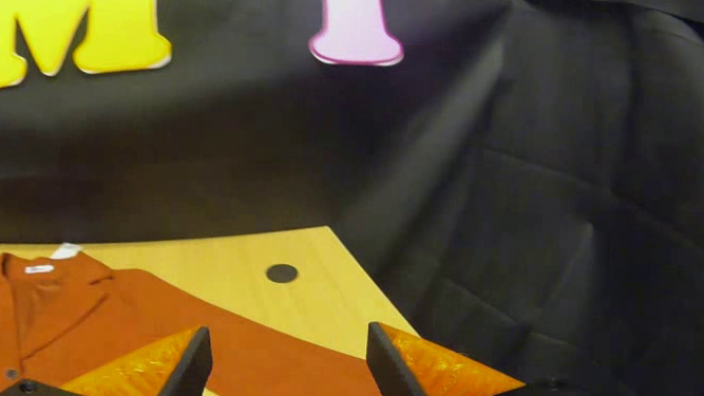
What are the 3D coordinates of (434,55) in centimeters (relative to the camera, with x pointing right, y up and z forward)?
(18.3, 32.9, 64.0)

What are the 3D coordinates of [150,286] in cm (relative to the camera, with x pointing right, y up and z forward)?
(-30.0, -16.1, 43.8)

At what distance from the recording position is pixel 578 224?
1.859 ft

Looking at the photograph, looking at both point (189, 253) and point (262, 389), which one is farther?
point (189, 253)

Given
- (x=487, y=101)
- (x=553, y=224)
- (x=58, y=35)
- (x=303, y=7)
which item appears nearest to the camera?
(x=58, y=35)

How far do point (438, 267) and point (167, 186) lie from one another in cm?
63.4

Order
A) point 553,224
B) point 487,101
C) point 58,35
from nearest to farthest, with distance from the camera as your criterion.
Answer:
1. point 58,35
2. point 553,224
3. point 487,101

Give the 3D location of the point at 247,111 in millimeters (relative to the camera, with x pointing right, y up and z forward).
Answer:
(-169, 162, 524)

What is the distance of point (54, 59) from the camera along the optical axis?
0.326m

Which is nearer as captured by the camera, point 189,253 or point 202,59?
point 202,59

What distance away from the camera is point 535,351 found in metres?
0.580

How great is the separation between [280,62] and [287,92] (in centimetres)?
5.9

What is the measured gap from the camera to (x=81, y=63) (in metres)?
0.356

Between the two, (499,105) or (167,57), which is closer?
(167,57)

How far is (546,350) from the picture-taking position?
561 mm

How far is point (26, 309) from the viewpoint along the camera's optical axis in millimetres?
297

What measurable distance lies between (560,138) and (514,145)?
11.2cm

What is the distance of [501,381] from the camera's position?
0.289ft

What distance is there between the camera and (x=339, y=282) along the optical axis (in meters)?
0.543

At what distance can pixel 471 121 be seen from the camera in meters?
0.712

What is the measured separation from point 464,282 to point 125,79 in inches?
32.06

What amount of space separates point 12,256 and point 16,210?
0.335ft

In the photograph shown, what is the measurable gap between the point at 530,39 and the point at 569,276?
1.888ft
